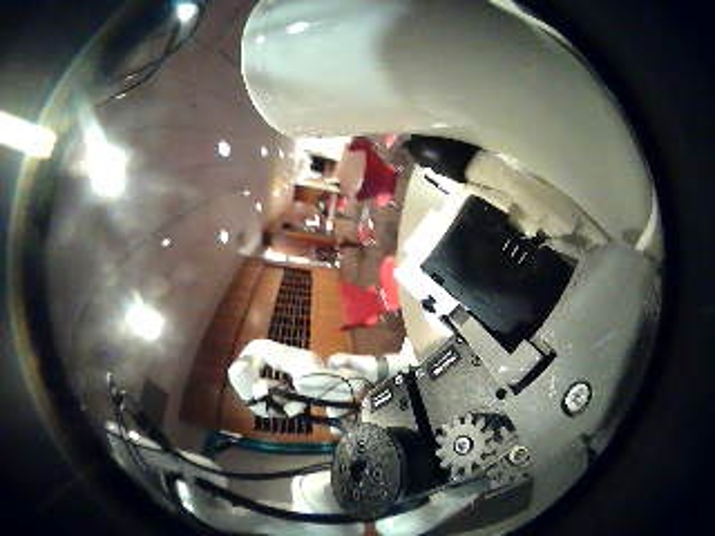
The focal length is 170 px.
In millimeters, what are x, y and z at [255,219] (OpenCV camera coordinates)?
(-2739, -1188, 4148)

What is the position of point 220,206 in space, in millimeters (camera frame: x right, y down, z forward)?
(-2528, -1058, 2530)

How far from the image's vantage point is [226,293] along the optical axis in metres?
3.198

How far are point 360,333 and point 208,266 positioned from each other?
10.289 feet

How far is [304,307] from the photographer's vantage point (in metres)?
3.697

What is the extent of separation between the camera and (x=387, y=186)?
1.535 metres

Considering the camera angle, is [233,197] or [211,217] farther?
[233,197]

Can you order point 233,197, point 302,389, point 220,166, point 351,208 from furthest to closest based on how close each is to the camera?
point 351,208, point 233,197, point 220,166, point 302,389

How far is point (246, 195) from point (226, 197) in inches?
31.64

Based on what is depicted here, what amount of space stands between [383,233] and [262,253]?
13.544 ft

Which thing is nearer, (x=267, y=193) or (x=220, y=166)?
(x=220, y=166)

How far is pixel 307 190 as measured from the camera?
5.361 m

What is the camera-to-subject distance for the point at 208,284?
2596mm

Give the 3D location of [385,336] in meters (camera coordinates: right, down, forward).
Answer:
(0.386, 0.988, 2.217)

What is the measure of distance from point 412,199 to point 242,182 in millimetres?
3905

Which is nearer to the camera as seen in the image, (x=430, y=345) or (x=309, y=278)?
(x=430, y=345)

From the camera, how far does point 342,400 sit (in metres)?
0.405

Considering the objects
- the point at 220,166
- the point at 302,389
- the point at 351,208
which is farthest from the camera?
the point at 351,208

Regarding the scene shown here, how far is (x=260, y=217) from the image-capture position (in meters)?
4.380

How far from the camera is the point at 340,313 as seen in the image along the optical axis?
3841mm

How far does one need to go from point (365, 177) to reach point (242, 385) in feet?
5.239

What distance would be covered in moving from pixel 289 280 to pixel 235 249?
1.508m

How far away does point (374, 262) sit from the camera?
2843mm
